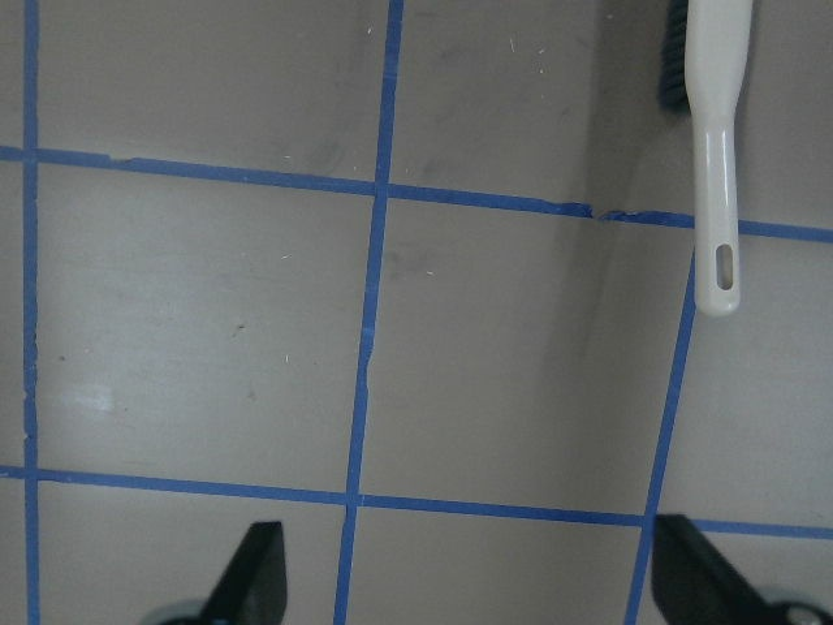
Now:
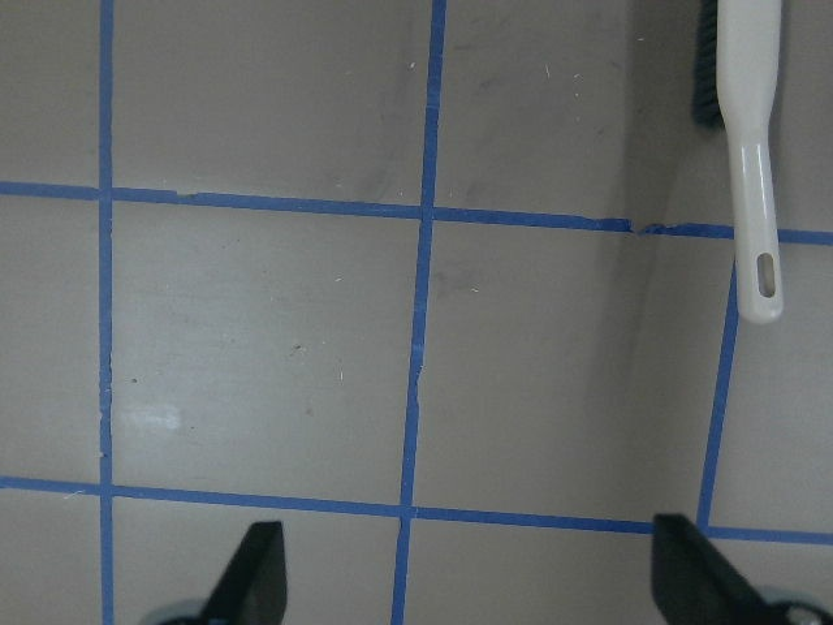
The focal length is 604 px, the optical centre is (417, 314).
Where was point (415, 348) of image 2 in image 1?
[366, 331]
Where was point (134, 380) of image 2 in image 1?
[62, 358]
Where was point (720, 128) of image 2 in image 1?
[686, 113]
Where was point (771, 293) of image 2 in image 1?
[728, 286]
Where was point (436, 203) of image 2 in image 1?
[391, 180]
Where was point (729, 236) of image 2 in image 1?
[690, 225]
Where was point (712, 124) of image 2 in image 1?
[678, 109]
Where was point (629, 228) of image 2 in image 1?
[589, 213]
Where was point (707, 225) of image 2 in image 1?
[668, 214]
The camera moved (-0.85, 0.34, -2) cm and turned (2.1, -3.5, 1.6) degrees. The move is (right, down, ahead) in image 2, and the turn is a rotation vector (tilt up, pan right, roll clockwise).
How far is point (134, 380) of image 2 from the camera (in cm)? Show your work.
Same point in image 1: (62, 358)
Lens distortion: small
Without the rotation = (62, 358) rotated by (-2.1, 3.5, -1.6) degrees = (110, 388)
Parallax in x = 110 - 134 = -24 px
Pixels from centre = 110 - 417 = -307 px
Depth = (focal length * move right - pixels from centre * move ahead) / parallax = (604 * (-0.85) - (-307) * (-2)) / (-24) = (-513.4 - 614) / (-24) = -1127.4 / (-24) = 47.0 cm
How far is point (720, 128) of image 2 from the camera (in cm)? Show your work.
Same point in image 1: (686, 113)
Lens distortion: small
Without the rotation = (686, 113) rotated by (-2.1, 3.5, -1.6) degrees = (722, 124)
Parallax in y = 124 - 128 = -4 px, too small to triangulate
Depth: about 43.9 cm
